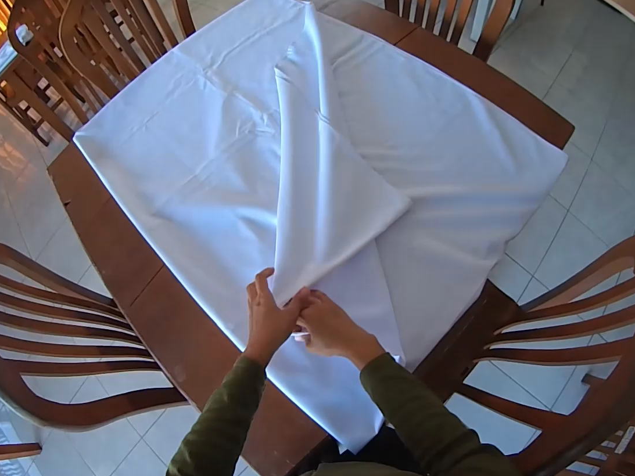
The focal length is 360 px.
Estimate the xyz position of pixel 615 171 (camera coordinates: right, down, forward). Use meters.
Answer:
(1.496, -0.361, 1.330)

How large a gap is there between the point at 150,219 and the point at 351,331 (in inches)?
18.11

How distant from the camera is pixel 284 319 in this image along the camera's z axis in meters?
0.458

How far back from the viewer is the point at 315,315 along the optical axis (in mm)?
486

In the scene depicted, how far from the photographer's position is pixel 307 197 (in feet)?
2.076

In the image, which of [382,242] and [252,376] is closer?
[252,376]

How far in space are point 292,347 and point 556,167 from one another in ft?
2.059

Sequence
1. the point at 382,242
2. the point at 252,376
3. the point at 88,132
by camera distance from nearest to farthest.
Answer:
the point at 252,376
the point at 382,242
the point at 88,132

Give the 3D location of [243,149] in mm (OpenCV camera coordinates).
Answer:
(-150, -179, 705)

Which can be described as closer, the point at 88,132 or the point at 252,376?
the point at 252,376

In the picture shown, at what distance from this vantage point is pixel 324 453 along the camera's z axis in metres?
0.508

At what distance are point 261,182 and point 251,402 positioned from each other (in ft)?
1.347

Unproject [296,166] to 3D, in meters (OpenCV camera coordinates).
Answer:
(-0.039, -0.132, 0.656)

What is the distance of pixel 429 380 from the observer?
805 mm

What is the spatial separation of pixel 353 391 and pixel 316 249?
0.234 meters

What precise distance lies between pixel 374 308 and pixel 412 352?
94 millimetres

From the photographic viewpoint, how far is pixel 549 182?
607mm

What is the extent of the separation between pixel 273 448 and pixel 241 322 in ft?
0.724

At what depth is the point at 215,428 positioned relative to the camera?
0.347 m

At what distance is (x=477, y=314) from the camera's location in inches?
33.08

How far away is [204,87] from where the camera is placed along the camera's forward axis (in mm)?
788

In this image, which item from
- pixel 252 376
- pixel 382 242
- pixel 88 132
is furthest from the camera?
pixel 88 132
